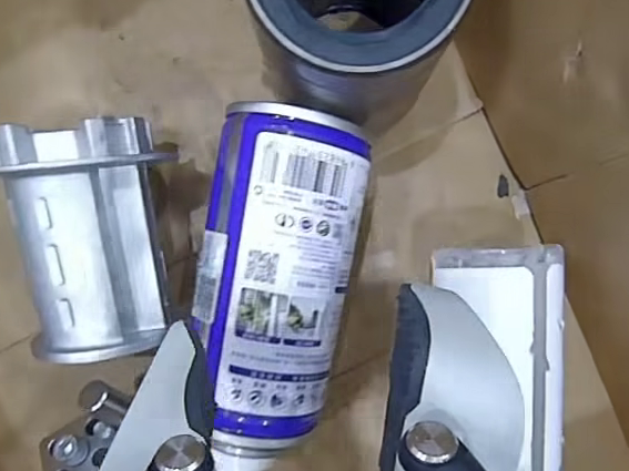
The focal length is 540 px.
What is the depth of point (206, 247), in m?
0.148
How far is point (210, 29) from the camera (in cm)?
17.6
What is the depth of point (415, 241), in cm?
18.5
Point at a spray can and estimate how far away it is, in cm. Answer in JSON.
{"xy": [291, 170], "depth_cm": 13.7}
